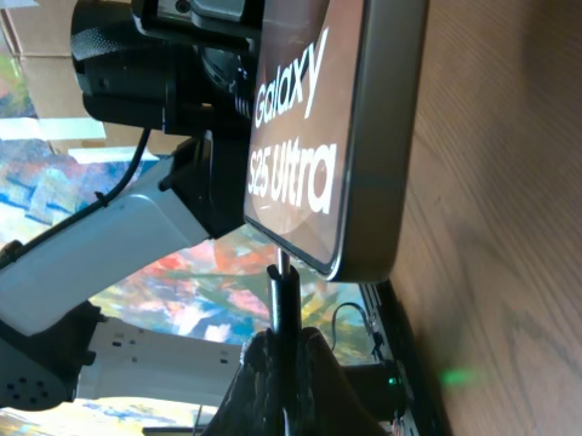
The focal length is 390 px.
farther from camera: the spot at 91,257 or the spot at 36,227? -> The spot at 36,227.
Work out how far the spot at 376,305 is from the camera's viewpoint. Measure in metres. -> 0.523 m.
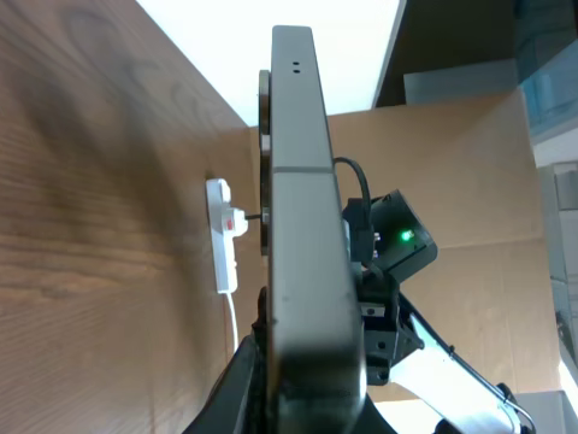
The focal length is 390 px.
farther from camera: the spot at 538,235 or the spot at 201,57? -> The spot at 538,235.
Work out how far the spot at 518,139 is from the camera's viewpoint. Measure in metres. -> 1.028 m.
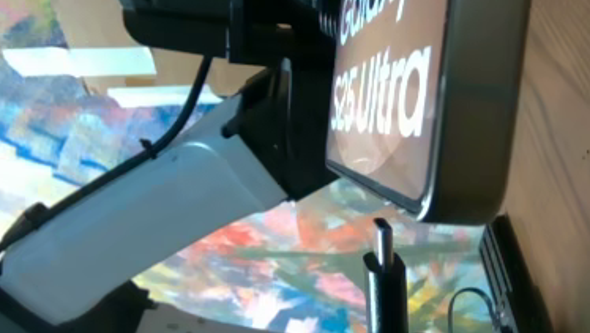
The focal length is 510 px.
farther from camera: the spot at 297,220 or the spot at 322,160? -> The spot at 297,220.
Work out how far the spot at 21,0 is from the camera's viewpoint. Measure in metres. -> 0.854 m.
